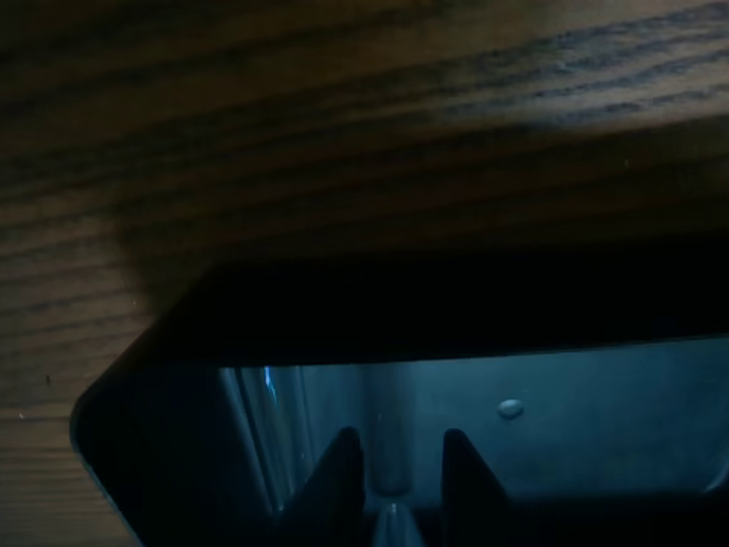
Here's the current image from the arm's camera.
[INFO] depth of the tube at (391, 433): 149mm
[INFO] the tray floor at (609, 411) z distance from camera: 144mm
[INFO] point (530, 26) depth value: 91mm
